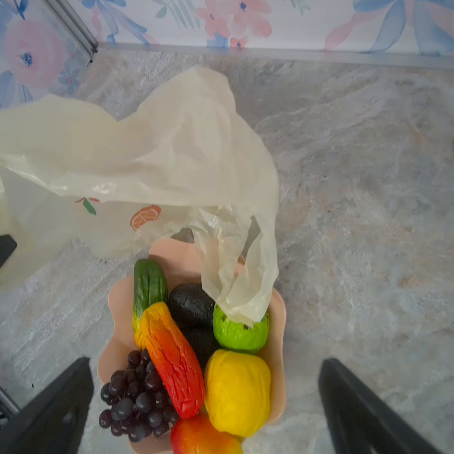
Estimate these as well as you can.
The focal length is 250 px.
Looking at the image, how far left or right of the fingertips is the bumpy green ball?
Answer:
3.1 centimeters to the right
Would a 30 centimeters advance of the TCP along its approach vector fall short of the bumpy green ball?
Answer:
no
